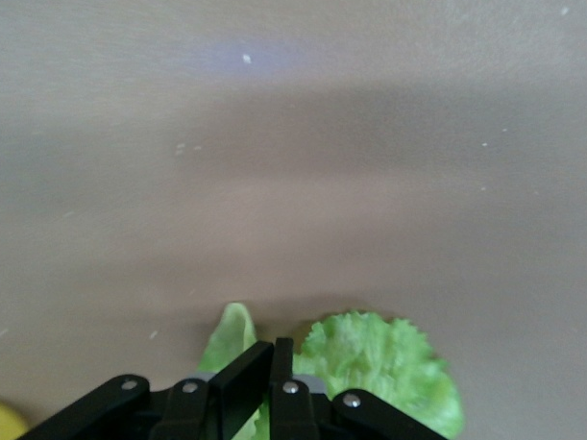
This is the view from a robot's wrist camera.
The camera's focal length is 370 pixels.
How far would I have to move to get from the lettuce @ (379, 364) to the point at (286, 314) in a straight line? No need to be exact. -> 5 centimetres
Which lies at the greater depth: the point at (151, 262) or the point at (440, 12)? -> The point at (151, 262)
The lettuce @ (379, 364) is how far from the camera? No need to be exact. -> 17 centimetres
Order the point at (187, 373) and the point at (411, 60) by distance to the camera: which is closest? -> The point at (411, 60)
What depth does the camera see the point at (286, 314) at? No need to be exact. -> 17 centimetres
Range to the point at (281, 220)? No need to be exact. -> 15 centimetres
